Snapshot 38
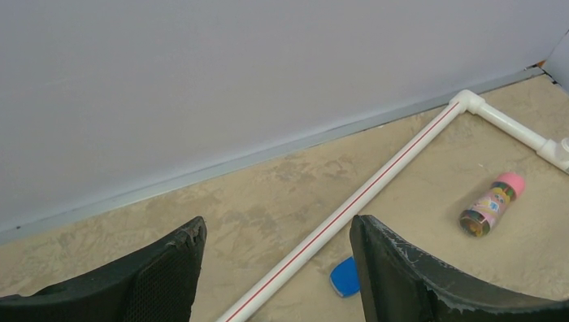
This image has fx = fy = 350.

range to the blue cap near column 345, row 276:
0.455 metres
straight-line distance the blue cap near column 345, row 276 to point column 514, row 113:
0.478 metres
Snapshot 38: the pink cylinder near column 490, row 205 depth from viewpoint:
0.488 metres
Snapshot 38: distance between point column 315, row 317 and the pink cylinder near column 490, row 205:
0.297 metres
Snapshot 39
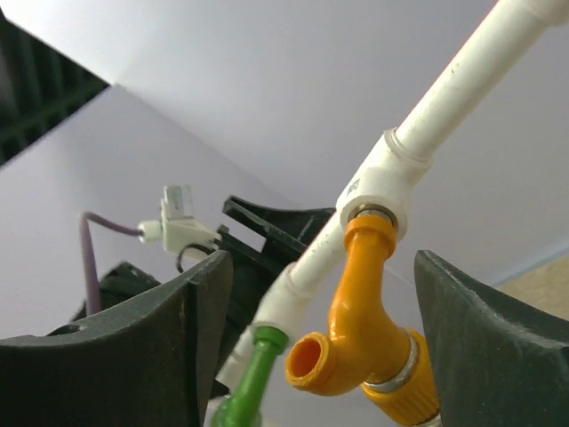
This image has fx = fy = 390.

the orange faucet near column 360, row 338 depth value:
0.145 metres
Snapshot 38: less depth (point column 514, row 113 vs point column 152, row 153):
Point column 152, row 153
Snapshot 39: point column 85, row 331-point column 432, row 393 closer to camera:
Point column 85, row 331
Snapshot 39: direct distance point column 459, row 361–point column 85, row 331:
0.087 metres
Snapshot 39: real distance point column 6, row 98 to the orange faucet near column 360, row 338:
2.711 metres
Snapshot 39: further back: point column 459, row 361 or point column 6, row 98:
Point column 6, row 98
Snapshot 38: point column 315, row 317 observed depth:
0.446 metres
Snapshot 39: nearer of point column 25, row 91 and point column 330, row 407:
Point column 330, row 407
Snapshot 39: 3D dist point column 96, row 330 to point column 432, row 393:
0.136 metres
